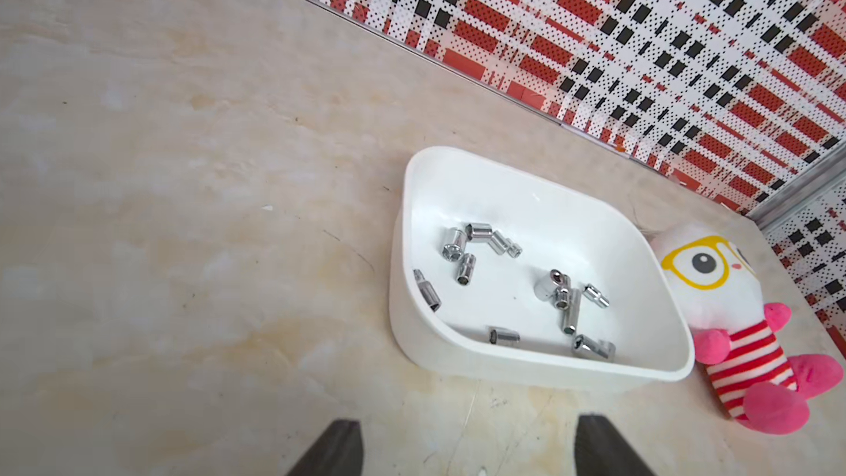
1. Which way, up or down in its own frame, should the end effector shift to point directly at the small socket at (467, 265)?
Down
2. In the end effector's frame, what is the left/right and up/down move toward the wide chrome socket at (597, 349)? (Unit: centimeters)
Right by 11.1 cm, down by 15.3 cm
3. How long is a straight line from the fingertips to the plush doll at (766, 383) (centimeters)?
Roughly 37.0 cm
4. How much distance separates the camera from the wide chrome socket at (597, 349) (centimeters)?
Roughly 32.8 cm
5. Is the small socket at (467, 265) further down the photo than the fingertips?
No
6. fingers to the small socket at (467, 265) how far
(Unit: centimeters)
Roughly 22.8 cm
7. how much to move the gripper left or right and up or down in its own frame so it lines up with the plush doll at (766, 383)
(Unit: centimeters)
Right by 26.4 cm, down by 18.7 cm
